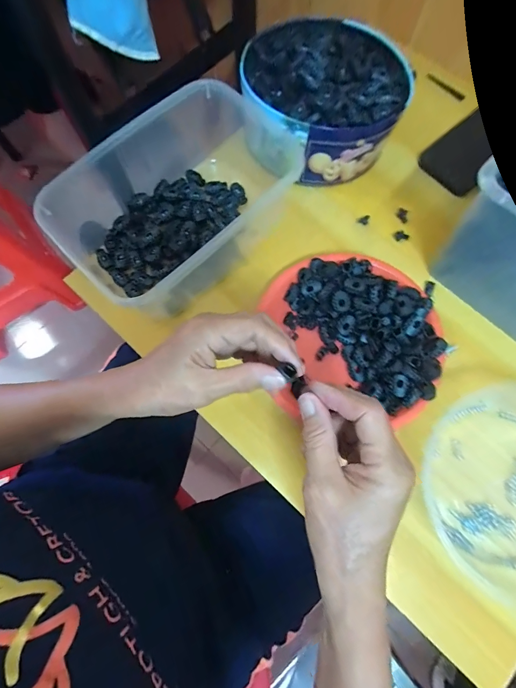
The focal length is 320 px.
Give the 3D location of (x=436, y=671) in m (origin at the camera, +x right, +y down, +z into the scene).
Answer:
(0.378, 0.693, 0.677)

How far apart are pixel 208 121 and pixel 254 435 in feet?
1.20

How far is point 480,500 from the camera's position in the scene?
318 mm

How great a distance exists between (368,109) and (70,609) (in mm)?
508

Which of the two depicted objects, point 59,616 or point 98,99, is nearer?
point 59,616

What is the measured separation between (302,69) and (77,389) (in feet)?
1.35

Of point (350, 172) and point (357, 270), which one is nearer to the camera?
point (357, 270)

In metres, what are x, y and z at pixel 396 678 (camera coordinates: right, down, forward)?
(0.241, 0.581, 0.554)

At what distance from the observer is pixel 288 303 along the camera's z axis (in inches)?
14.12

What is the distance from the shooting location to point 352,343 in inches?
13.65

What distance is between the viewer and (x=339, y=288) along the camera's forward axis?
33.4 cm

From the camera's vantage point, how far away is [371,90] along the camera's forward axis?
368mm

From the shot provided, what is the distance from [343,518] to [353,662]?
3.27 inches

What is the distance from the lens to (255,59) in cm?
38.5

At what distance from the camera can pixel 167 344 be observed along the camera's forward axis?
227 millimetres

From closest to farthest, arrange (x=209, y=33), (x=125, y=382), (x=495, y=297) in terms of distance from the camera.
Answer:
(x=125, y=382) < (x=495, y=297) < (x=209, y=33)

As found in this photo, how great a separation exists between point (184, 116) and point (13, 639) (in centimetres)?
44.5

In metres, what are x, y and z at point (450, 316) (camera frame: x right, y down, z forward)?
(0.222, -0.032, 0.368)

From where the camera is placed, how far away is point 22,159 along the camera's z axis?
3.717 ft

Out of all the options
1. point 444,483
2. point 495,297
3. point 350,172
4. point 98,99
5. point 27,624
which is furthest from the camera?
point 98,99

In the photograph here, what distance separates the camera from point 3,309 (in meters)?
0.78

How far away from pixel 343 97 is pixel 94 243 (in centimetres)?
33.3

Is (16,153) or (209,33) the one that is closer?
(209,33)
